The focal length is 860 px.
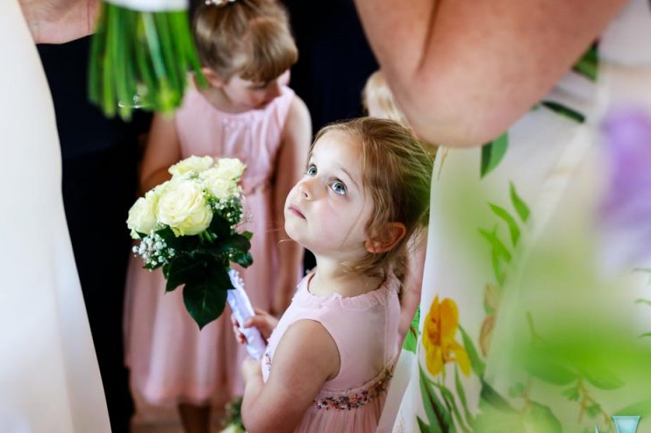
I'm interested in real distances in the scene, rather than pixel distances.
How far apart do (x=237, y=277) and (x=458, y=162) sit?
430 mm

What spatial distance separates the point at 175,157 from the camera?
1.10 m

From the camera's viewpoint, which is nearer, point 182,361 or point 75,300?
point 75,300

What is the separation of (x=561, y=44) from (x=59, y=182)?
523 mm

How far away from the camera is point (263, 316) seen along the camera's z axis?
1.17m

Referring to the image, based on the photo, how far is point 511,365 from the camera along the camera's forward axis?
781mm

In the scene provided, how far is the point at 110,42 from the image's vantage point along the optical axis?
626 mm

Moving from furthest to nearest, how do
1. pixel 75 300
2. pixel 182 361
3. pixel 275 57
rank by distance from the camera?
pixel 182 361 → pixel 275 57 → pixel 75 300

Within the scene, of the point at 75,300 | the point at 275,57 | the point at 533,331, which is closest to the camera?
the point at 533,331

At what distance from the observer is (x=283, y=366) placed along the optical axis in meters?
1.04

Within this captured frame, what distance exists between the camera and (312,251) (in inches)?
41.5

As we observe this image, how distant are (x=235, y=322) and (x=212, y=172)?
0.71 feet

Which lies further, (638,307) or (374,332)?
(374,332)

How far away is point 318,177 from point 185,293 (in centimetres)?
23

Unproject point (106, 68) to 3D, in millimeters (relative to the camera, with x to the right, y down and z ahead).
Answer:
(-162, -109, 635)

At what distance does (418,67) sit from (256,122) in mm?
614

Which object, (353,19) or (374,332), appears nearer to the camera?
(353,19)

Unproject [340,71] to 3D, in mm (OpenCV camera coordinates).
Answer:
(19, -179, 1059)

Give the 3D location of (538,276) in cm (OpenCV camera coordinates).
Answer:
(18, 5, 74)

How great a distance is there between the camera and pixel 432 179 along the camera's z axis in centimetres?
87

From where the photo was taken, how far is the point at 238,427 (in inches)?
53.2

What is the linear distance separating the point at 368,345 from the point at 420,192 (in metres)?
0.20

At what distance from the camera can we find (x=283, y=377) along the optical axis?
104 cm
